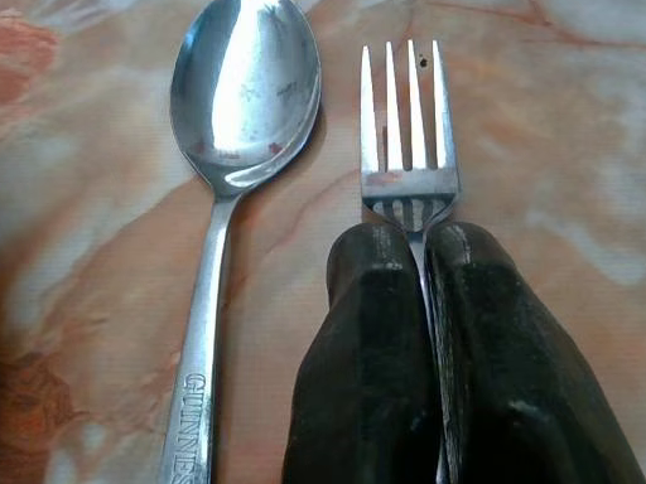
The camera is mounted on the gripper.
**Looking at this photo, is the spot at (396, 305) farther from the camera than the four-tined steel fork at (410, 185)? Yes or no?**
No.

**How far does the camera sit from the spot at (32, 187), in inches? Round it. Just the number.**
5

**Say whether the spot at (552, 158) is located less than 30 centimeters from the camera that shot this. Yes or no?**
Yes.

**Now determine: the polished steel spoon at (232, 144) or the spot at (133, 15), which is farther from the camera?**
spot at (133, 15)

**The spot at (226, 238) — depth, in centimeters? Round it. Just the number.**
12

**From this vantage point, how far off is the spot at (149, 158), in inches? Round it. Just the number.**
5

